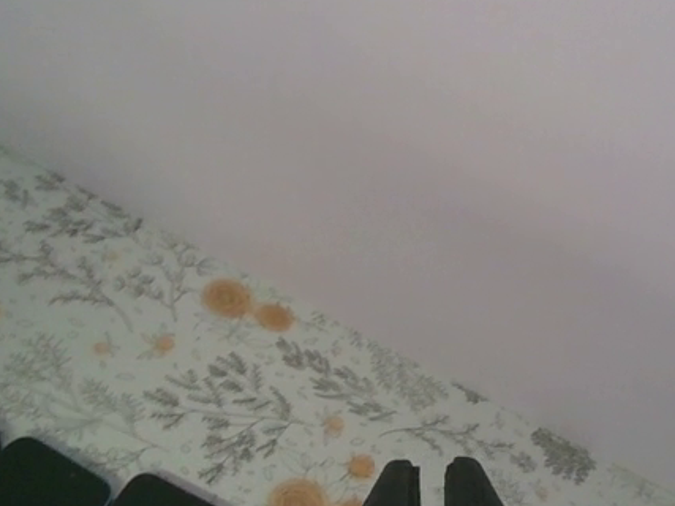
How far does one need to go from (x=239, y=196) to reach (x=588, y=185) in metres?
0.265

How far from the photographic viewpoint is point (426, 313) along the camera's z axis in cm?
53.0

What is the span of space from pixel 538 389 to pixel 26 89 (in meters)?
0.469

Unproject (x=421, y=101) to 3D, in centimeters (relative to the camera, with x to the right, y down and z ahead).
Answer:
(5.3, -9.5, 42.4)

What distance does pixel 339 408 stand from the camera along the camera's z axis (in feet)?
1.696

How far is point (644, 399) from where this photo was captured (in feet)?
1.608

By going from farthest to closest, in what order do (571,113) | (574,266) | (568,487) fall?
(568,487) > (574,266) > (571,113)

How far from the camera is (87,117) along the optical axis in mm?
557

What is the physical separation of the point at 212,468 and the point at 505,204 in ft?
0.853

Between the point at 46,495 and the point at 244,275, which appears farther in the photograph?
the point at 244,275

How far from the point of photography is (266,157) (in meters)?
0.504

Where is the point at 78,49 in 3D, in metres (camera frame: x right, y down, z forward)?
(-0.185, -0.147, 0.520)

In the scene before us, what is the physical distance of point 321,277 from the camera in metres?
0.554

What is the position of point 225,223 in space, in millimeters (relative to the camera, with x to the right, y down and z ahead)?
(-88, -23, 563)

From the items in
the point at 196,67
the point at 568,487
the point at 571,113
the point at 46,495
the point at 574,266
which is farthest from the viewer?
the point at 568,487

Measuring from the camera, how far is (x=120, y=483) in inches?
17.32

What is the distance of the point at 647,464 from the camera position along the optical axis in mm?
530

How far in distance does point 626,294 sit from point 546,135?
130 mm

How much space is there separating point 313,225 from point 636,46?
266 mm

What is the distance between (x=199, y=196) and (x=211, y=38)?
0.137 metres

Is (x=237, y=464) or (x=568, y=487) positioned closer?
(x=237, y=464)

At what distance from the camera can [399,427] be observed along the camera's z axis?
0.518m

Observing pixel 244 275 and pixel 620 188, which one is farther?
pixel 244 275
